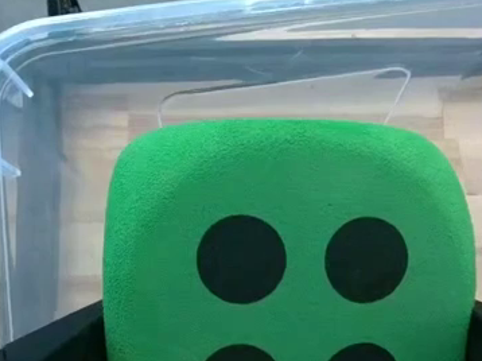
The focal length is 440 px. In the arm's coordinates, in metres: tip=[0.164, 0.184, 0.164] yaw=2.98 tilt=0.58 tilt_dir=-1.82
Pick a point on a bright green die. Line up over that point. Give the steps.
Bright green die: at (292, 297)
Going straight down, the gripper lands at: (287, 310)
Error right in the image ≈ -0.002 m
Error up in the image ≈ 0.001 m
Image right, in the arm's axes = (cos(yaw), sin(yaw)) = (cos(2.98), sin(2.98)) = (-0.987, 0.161)
Image up, in the arm's axes = (-sin(yaw), cos(yaw)) = (-0.161, -0.987)
Move = error right × image right + error up × image up = -0.002 × (-0.987, 0.161) + 0.001 × (-0.161, -0.987) = (0.002, -0.001) m
Goal = tip + move = (0.164, 0.184) + (0.002, -0.001) = (0.166, 0.183) m
Distance to move = √(0.002² + (-0.001)²) = 0.002 m
Lined up to begin with (within 0.02 m)? 0.002 < 0.02, so yes
